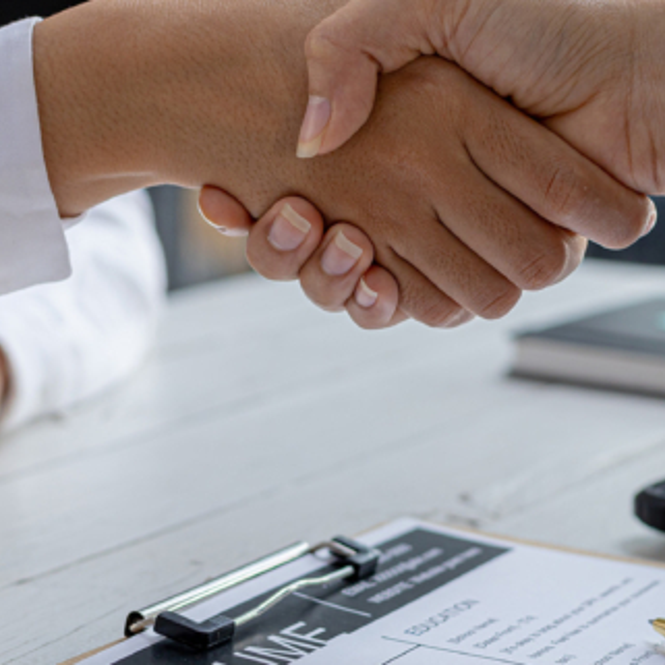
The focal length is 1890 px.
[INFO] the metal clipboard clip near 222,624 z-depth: 0.497 meters
